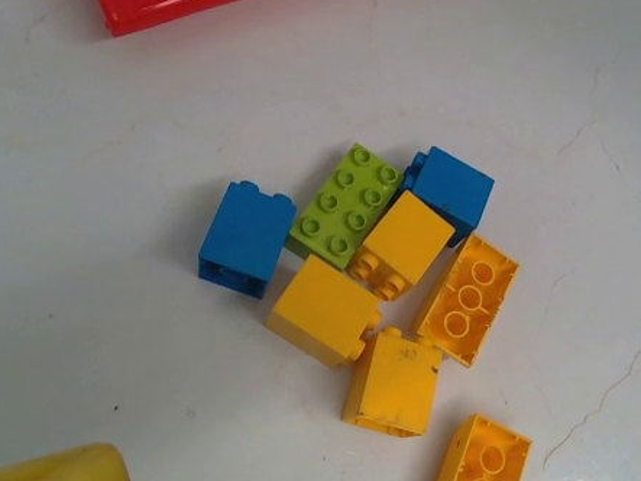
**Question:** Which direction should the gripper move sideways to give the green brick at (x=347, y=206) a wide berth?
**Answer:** right

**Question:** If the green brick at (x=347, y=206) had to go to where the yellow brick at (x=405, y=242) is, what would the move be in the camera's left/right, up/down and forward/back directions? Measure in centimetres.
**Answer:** 2.8 to the right; 1.8 down; 1.0 back

